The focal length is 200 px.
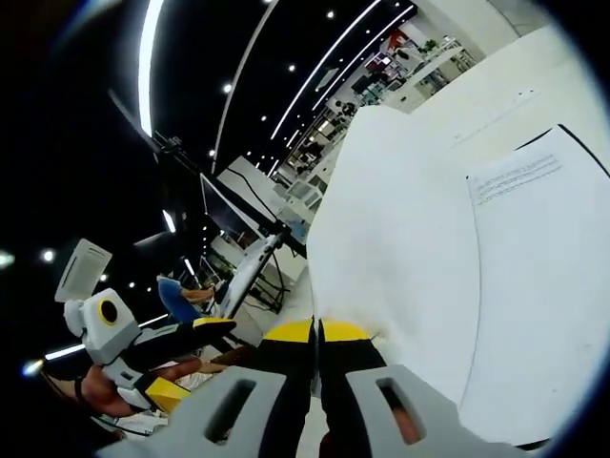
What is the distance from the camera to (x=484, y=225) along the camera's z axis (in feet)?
0.503

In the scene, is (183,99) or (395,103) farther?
(183,99)

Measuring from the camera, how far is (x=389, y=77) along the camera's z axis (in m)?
3.040

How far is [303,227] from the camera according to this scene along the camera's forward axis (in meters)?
4.189

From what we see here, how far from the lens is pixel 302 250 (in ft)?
2.259

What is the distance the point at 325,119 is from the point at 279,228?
563.4 cm

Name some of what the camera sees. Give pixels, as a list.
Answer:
- white page [399,230]

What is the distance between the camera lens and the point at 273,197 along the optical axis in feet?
14.754

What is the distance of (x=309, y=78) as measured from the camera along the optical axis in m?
3.931

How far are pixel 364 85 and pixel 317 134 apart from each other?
195.1 cm

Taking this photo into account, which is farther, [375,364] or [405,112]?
[405,112]

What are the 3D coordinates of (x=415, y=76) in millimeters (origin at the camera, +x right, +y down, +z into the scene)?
(1322, -2025, 1754)

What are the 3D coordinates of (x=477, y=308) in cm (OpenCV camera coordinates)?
(13.5, 6.1, 11.6)

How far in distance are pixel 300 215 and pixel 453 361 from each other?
3.691m

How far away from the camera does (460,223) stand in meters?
0.187

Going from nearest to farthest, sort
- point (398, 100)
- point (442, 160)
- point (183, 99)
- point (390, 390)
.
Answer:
point (390, 390), point (442, 160), point (398, 100), point (183, 99)

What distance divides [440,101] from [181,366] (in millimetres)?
951

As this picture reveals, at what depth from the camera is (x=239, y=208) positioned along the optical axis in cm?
49.2
